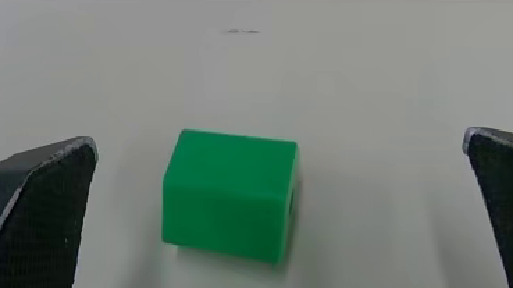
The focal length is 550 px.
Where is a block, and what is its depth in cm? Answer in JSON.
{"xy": [230, 184], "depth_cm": 11.5}
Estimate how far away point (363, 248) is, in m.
0.129
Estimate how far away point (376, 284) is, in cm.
12.2
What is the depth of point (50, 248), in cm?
7.8
